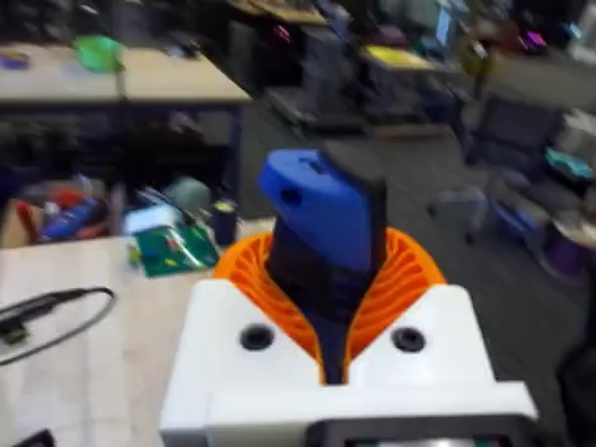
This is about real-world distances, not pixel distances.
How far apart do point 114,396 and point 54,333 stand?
183mm

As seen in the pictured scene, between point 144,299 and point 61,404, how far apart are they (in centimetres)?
25.4

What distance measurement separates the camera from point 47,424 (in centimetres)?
66.2

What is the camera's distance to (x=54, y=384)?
0.720 m

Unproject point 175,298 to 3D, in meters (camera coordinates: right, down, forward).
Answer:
(-0.244, 0.151, 0.926)

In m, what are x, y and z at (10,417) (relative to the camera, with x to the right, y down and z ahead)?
(-0.404, 0.274, 0.663)

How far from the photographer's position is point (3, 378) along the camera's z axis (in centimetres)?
71.7

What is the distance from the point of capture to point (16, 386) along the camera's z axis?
0.708 m

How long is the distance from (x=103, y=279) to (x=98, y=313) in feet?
0.356

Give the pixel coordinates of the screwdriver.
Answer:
[317,224]

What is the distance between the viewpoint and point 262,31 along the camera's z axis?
182.99 inches

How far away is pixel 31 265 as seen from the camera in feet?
3.120

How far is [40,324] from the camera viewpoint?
81.6cm

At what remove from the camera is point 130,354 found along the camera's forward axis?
78.8 cm
